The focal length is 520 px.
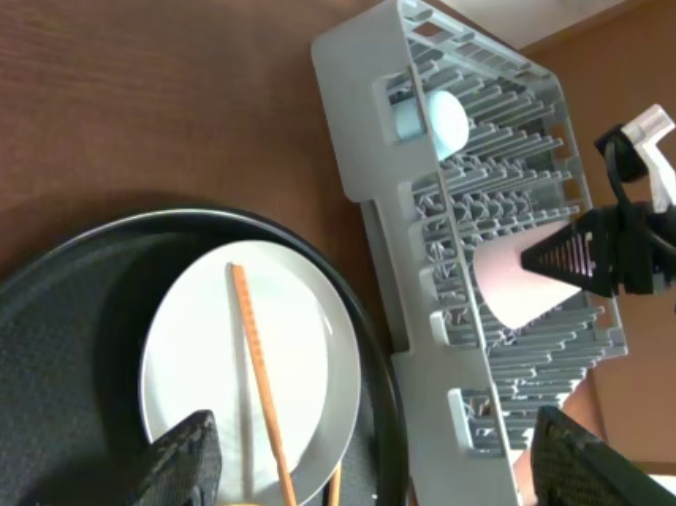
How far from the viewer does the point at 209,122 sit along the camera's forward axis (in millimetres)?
401

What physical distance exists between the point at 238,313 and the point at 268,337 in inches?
1.22

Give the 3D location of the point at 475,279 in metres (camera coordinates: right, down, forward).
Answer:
(0.122, 0.023, 0.446)

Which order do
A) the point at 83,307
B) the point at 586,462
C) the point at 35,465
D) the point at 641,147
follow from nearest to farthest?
the point at 586,462 < the point at 35,465 < the point at 83,307 < the point at 641,147

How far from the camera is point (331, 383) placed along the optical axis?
16.58 inches

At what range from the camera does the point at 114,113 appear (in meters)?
0.345

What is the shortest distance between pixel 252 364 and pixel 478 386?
7.72 inches

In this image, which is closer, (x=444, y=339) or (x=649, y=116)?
(x=649, y=116)

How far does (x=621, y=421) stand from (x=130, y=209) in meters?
0.935

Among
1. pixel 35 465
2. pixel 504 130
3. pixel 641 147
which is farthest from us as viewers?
pixel 504 130

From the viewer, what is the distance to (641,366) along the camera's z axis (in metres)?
0.864

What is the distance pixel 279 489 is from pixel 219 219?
0.195 metres

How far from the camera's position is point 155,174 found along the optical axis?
357 mm

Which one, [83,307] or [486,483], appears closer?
[83,307]

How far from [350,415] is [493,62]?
0.491 meters

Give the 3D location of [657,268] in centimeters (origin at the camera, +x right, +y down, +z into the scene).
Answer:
(22.5, 1.1, 34.3)

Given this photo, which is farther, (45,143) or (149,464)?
(45,143)

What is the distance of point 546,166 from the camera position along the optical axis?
0.834 m

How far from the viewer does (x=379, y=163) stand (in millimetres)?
474

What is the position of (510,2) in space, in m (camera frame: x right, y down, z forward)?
(0.284, -0.412, 0.820)

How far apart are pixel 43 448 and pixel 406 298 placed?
296mm

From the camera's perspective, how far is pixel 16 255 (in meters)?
0.287

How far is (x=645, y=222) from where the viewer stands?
0.338m
